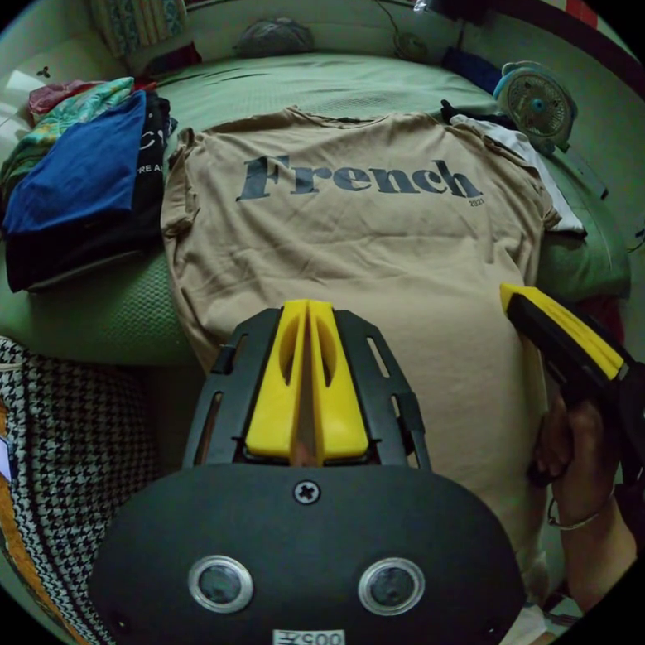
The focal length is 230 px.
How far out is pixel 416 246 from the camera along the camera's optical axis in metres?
0.355

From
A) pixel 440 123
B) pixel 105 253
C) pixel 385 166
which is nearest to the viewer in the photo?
pixel 105 253

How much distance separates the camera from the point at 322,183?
15.43 inches

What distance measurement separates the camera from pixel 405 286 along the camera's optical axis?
1.070 feet

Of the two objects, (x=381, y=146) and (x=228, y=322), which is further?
(x=381, y=146)

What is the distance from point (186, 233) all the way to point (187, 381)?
2.285 feet

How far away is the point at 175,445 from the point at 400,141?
4.218 ft

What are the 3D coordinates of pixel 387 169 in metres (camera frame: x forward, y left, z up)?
(0.424, -0.144, 0.325)

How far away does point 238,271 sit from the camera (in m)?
0.340

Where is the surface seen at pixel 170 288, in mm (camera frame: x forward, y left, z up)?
(327, 246, 55)

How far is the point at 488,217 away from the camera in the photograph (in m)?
0.378

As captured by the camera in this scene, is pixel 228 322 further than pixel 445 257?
No

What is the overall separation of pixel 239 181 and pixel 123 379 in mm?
785

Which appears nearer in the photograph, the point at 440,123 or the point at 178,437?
the point at 440,123

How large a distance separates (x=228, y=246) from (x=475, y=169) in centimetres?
59.9

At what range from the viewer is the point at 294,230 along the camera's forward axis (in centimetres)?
35.8

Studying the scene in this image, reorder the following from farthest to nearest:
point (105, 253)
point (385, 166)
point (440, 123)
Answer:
point (440, 123)
point (385, 166)
point (105, 253)

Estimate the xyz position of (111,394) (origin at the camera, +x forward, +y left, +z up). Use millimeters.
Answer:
(543, 685, -243)

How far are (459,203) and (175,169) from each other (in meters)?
0.576

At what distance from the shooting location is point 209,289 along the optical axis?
0.333 m

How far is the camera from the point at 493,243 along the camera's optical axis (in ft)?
1.181

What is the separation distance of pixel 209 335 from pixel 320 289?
180 millimetres

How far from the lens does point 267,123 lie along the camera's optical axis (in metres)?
0.445
